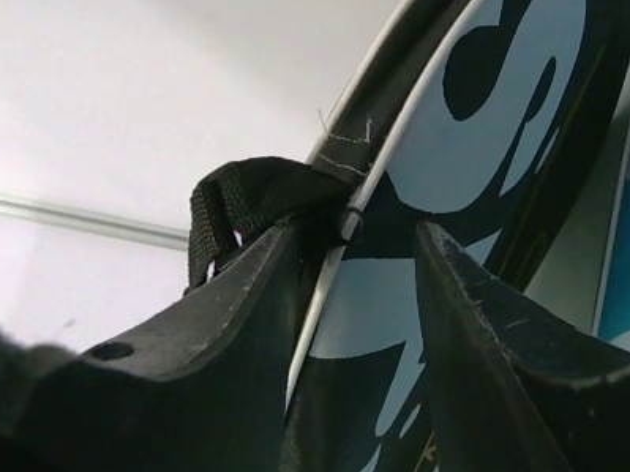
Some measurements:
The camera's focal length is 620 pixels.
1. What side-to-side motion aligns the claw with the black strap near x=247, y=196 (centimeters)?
2.4 cm to the left
